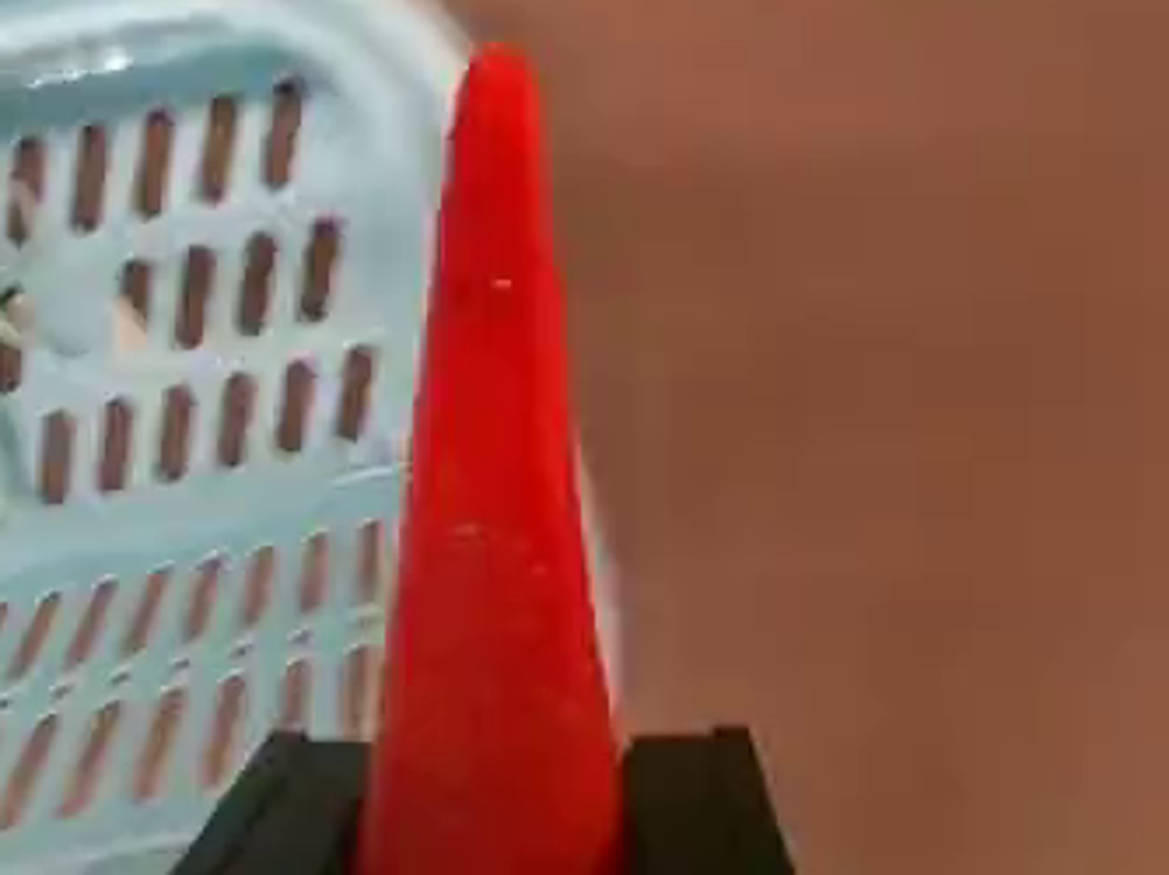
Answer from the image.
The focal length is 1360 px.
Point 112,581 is 2.0 centimeters above the work surface.
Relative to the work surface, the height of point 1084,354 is 0.0 centimeters.
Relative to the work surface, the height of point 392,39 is 17.7 centimeters.
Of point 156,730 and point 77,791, point 156,730 is lower.
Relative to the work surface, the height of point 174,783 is 13.8 centimeters.
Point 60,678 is 7.4 centimeters above the work surface.
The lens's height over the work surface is 45.5 centimeters.
